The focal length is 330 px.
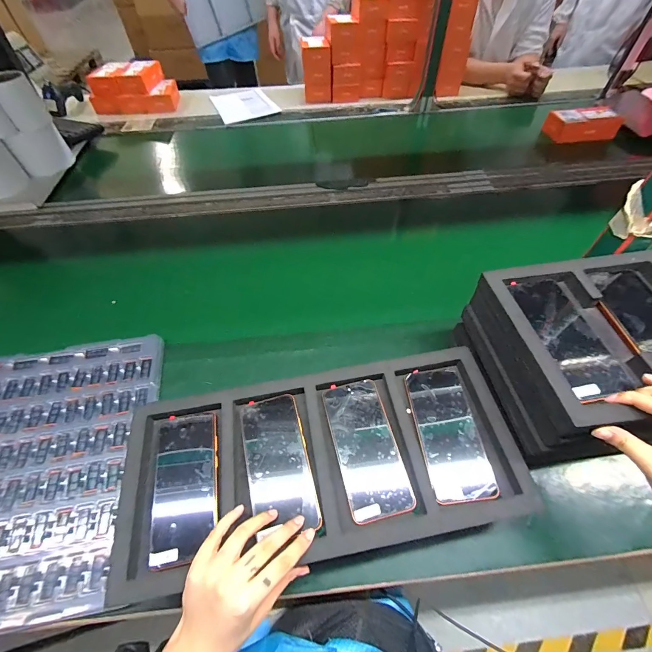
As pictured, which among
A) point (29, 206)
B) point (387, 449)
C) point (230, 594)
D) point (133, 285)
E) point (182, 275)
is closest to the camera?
point (230, 594)

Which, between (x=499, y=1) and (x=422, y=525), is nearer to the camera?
(x=422, y=525)

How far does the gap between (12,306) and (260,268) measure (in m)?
0.916

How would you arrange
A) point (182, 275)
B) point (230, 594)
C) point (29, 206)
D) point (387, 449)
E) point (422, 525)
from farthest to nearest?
point (182, 275)
point (29, 206)
point (387, 449)
point (422, 525)
point (230, 594)

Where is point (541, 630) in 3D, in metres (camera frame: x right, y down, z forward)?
(0.628, 0.886, 0.954)

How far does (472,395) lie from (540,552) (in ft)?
0.741

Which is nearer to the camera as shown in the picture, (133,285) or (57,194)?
(57,194)

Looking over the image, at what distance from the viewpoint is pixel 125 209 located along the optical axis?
88.6cm

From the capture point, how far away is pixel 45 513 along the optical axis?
1.506 feet

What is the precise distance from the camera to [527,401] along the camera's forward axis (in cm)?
39.7

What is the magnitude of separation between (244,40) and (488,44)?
4.571 ft

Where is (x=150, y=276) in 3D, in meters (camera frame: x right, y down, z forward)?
(-0.696, -0.195, 1.304)

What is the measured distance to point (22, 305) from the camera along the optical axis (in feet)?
3.269

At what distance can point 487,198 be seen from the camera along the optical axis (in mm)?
1379

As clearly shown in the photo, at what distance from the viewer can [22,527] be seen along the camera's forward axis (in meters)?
0.452

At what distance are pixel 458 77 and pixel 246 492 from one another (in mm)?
1575

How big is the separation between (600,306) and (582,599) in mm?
1116

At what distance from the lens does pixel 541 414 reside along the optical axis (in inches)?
14.80

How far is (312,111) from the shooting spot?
1238mm

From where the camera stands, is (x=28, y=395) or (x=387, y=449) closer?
(x=387, y=449)

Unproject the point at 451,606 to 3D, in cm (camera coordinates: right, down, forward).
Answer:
(36.4, 81.3, 95.1)

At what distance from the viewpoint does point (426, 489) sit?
1.294 feet

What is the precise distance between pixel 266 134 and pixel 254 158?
0.146m
